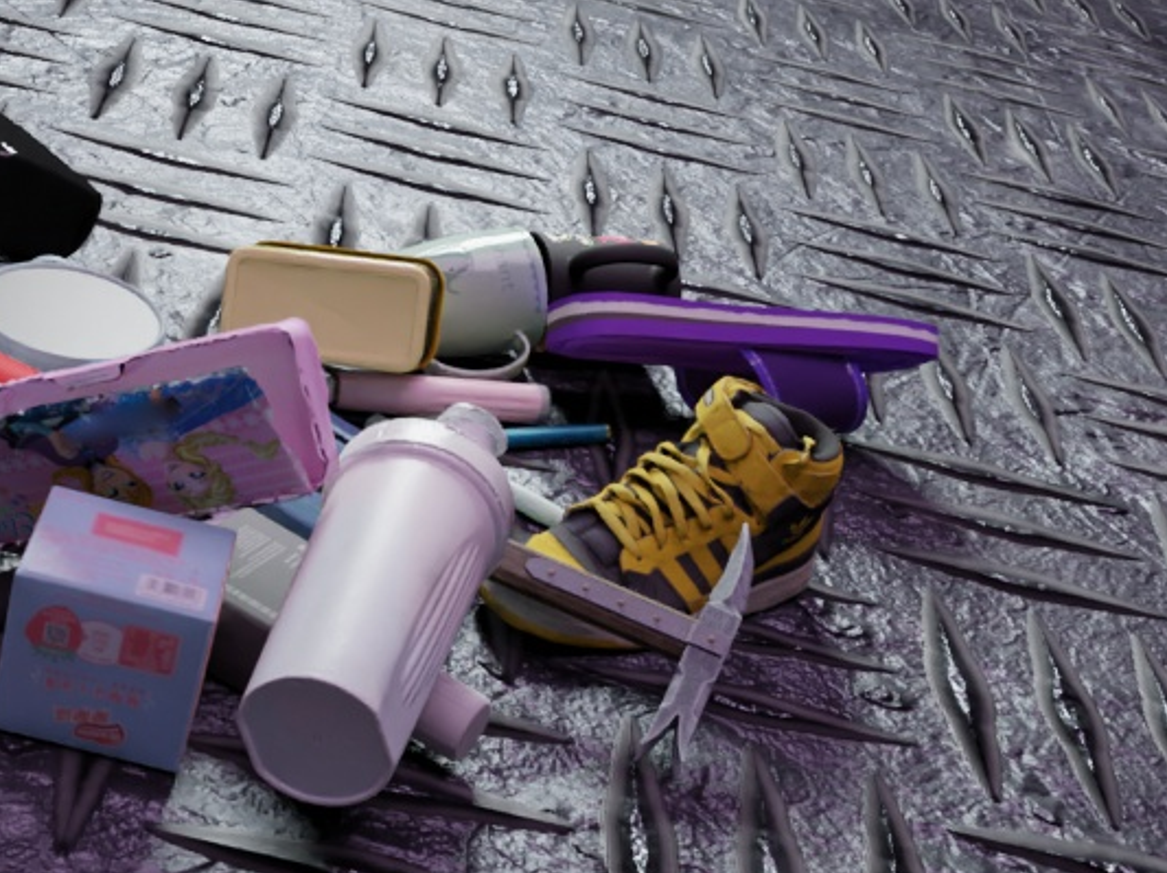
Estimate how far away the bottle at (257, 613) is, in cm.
100.8
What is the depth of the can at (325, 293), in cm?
124.0
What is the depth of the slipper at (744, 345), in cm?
131.9
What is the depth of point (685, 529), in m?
1.08
